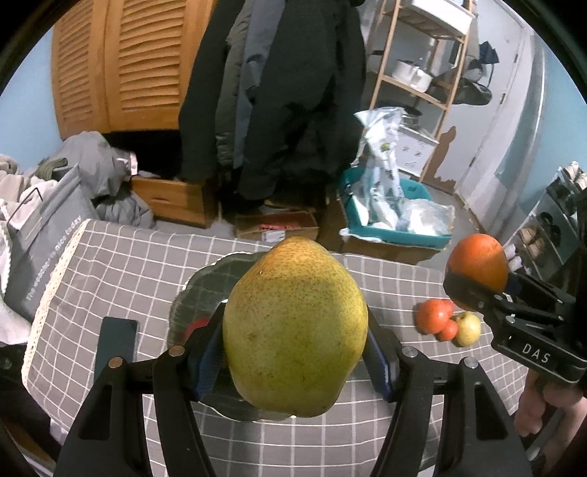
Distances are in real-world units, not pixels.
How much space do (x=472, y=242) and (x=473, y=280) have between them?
0.030 m

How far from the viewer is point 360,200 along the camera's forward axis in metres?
0.630

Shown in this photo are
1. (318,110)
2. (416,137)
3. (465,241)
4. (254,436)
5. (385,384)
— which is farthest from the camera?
(416,137)

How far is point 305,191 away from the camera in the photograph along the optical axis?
0.960 meters

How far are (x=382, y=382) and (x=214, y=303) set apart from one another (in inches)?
12.46

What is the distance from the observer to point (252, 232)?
2.332 feet

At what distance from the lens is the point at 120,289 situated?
30.6cm

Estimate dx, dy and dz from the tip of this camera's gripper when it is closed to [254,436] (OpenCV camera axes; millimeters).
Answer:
(-49, 214, 87)

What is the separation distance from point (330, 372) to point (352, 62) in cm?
61.6

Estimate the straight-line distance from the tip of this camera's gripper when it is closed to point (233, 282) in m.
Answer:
0.249

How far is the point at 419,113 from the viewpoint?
27.14 inches

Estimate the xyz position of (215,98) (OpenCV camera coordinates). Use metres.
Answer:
(-0.181, -0.353, 0.424)

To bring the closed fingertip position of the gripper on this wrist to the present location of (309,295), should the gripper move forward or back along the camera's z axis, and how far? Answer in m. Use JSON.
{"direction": "back", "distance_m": 0.053}

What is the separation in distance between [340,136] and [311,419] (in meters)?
0.604

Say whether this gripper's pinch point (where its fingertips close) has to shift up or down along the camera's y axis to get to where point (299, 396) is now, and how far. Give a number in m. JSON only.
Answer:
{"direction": "down", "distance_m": 0.017}

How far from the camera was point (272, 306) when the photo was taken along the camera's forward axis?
0.076 m

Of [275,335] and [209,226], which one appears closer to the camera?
[275,335]

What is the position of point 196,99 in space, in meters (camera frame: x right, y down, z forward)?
(-0.234, -0.363, 0.428)

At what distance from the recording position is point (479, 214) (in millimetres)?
1392

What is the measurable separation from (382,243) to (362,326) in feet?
1.737

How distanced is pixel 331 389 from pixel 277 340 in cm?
2.8

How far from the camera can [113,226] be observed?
35.1cm

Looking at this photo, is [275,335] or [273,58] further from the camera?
[273,58]

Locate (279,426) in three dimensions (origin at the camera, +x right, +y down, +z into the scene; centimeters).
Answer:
(-1.6, 24.0, 23.1)

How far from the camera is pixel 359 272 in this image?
40.0 centimetres

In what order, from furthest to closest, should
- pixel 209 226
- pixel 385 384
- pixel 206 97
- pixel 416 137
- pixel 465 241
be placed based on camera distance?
1. pixel 209 226
2. pixel 416 137
3. pixel 206 97
4. pixel 465 241
5. pixel 385 384

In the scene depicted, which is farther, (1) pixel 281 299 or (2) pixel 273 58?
(2) pixel 273 58
